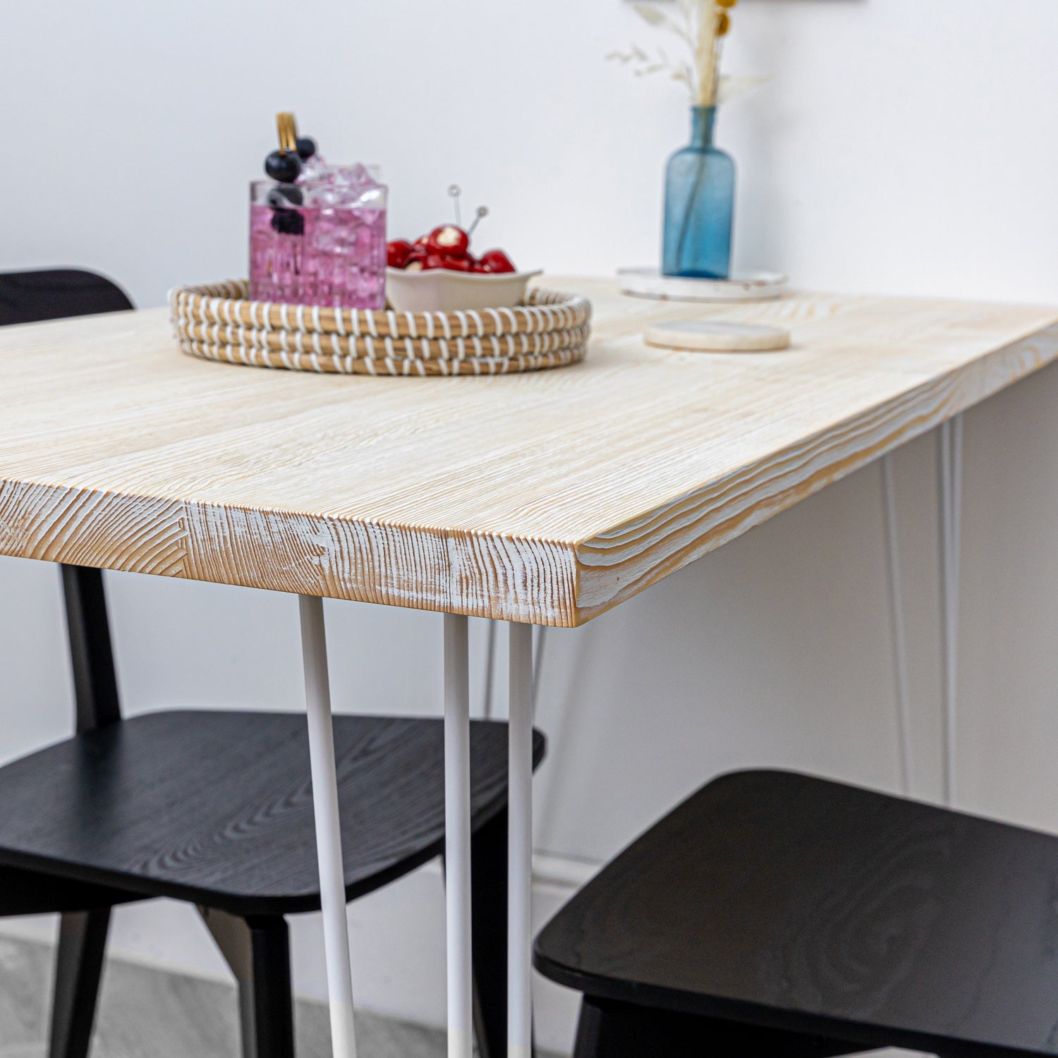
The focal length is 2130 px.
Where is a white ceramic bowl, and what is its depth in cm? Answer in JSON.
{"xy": [454, 290], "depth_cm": 147.0}
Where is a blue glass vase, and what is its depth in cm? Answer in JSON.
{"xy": [700, 204], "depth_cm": 178.6}
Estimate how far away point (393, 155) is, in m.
2.057
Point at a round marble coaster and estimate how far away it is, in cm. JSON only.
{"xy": [700, 287], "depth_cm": 176.0}
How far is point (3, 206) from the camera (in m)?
2.245
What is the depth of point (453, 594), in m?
0.984
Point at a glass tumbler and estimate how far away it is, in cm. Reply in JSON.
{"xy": [319, 240], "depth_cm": 145.5}
